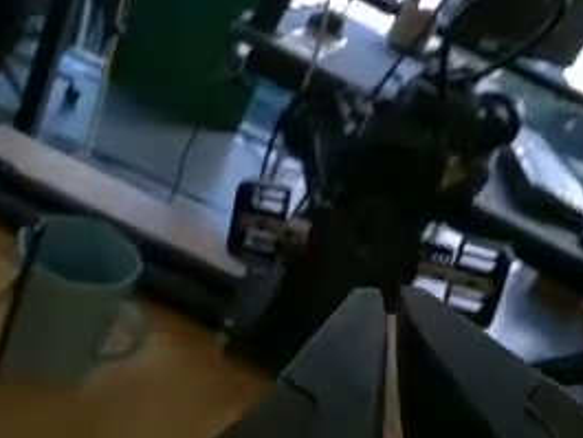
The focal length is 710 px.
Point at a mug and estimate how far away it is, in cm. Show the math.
Pixel: (64, 335)
Edge pixels: (70, 383), (92, 217)
Apparent span = √((92 − 70)² + (383 − 217)²) = 167 px
True span ≈ 12.5 cm
Distance from the camera = focal length × true span / apparent span = 710 × 12.5 / 167 = 53.1 cm
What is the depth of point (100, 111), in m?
3.123
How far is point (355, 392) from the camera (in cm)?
7.0
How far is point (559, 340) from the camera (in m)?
3.083
